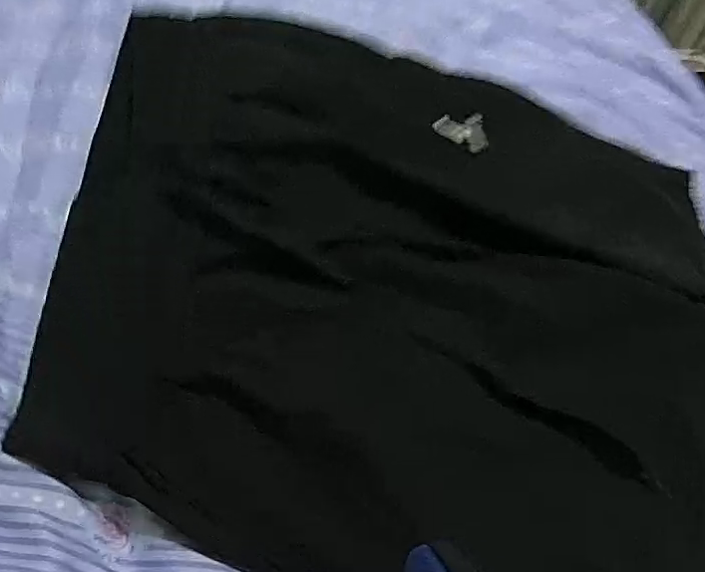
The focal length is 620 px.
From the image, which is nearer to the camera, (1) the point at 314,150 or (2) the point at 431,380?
(2) the point at 431,380

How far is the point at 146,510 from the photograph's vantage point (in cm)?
22.2

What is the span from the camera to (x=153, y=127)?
33.2 cm

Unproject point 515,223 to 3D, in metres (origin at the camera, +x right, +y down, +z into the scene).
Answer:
(0.101, -0.039, 0.368)

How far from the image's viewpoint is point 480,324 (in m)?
0.321

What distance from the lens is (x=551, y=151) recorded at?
47.3cm

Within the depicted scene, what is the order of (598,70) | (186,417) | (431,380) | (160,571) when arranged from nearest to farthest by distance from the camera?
(160,571) < (186,417) < (431,380) < (598,70)

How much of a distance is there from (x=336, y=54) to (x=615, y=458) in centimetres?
32.7

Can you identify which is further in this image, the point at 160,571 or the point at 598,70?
the point at 598,70

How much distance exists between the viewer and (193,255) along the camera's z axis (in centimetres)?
28.2

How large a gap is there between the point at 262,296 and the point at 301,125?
4.95 inches

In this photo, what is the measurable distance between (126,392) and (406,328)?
13.7cm

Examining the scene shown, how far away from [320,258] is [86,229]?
0.381ft

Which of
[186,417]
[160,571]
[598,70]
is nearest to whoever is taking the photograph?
[160,571]

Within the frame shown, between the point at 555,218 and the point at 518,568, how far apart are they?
0.237 m

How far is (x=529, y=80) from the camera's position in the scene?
564 millimetres

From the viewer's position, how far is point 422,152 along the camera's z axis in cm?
39.0

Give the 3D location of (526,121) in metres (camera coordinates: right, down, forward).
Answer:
(0.150, -0.137, 0.488)

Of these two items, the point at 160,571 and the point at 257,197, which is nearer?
the point at 160,571

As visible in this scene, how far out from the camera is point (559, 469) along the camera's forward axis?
29.1cm

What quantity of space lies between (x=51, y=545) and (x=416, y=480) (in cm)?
15.6

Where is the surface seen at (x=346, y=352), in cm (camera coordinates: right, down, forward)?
(-0.3, 3.0, 28.1)

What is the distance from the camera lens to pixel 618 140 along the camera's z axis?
567 mm
